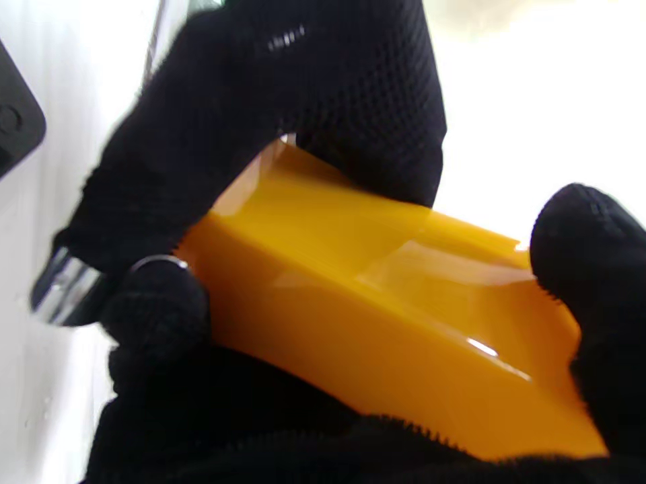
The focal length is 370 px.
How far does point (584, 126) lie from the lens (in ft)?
2.269

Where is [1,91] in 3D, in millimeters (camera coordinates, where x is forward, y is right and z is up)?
(140, -127, 59)

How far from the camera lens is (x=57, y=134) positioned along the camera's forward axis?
0.634 ft

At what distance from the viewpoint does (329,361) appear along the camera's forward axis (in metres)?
0.080

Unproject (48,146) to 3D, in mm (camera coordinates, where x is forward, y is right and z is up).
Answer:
(189, -144, 50)

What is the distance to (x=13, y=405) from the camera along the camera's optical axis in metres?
0.190

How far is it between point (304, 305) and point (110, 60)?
8.94 inches

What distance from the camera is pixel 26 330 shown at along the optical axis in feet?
0.628

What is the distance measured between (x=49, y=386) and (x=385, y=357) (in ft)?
0.757

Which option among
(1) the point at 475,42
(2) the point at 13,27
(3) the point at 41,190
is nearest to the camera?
(2) the point at 13,27

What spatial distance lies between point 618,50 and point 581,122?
23.4cm

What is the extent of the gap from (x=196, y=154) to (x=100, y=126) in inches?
7.41

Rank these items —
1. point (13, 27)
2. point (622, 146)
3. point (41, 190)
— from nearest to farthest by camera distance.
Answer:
point (13, 27)
point (41, 190)
point (622, 146)

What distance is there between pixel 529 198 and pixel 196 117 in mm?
670

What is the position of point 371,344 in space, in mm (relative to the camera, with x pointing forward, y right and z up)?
(78, 10, -22)

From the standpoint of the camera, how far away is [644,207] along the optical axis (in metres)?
0.624

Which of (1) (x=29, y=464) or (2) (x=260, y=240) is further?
(1) (x=29, y=464)

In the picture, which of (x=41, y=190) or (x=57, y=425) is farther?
(x=57, y=425)

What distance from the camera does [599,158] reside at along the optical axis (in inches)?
25.79

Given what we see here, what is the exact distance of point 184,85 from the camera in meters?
0.074

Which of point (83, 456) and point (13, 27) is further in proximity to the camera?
point (83, 456)

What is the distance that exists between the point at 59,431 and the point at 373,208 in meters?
0.253

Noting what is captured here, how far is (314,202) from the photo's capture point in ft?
0.323
